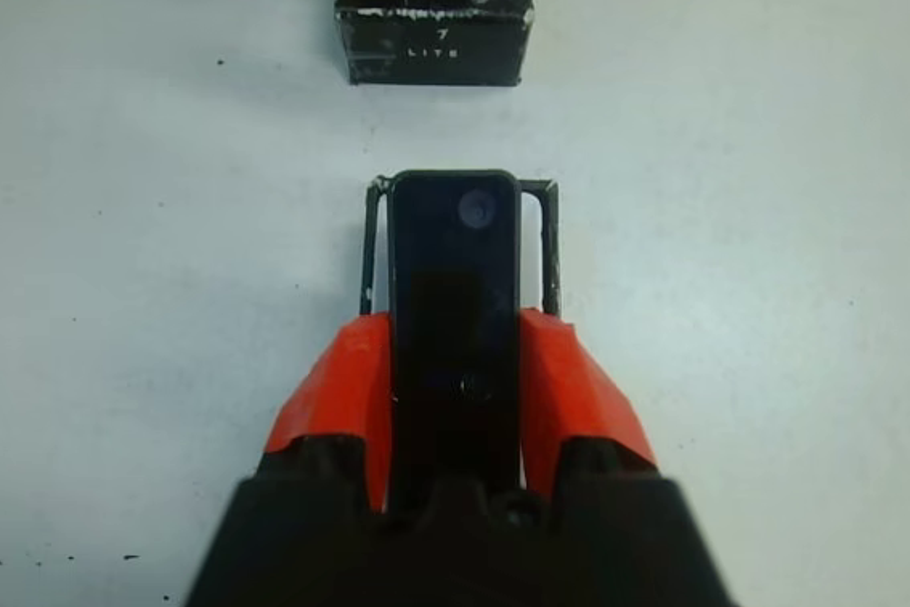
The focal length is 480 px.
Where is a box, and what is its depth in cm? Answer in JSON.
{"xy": [424, 15], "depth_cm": 12.7}
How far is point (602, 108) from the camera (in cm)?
15.0
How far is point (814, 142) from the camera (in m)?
0.150
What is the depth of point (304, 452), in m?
0.072
